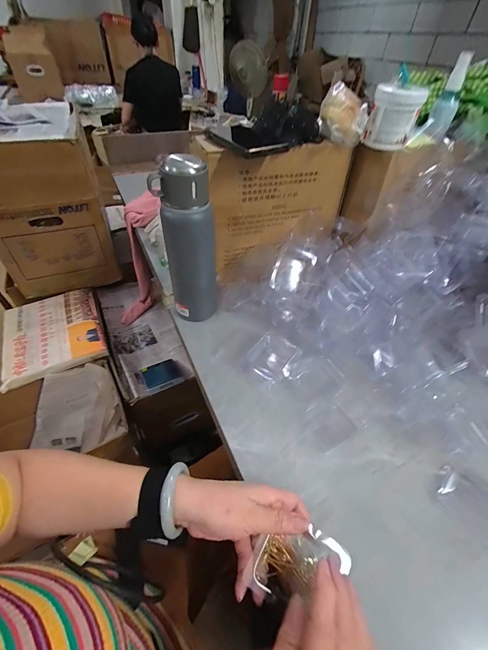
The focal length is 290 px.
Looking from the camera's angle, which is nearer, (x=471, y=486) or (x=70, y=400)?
(x=471, y=486)

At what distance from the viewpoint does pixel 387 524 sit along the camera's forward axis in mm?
332

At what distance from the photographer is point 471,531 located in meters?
0.333

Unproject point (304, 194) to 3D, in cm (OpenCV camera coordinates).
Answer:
(11.8, -25.7, 55.9)

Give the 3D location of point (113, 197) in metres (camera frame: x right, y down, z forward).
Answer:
(-1.008, -0.986, 2.201)

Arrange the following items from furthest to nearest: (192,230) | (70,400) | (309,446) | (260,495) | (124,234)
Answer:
(124,234), (70,400), (192,230), (309,446), (260,495)

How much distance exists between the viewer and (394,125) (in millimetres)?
470

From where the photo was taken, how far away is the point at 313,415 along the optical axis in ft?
1.415

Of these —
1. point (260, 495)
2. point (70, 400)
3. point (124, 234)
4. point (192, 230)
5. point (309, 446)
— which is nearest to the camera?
point (260, 495)

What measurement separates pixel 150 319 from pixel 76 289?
29.7 centimetres

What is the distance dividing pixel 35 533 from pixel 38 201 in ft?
2.910

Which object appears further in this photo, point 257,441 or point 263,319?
point 263,319

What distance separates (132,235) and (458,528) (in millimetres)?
1037

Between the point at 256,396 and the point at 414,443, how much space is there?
233 mm

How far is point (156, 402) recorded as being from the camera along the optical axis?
2.815 ft

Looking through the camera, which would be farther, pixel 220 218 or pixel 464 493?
pixel 220 218

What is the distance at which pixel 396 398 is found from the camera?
448mm

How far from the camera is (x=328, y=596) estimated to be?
0.232 m

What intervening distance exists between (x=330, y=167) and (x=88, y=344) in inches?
32.07

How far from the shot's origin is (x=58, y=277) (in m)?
1.040

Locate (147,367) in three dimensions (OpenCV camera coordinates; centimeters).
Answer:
(-31.1, 13.7, 91.8)

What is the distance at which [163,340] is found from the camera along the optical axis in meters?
1.004

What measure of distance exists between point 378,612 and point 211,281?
48.2 cm
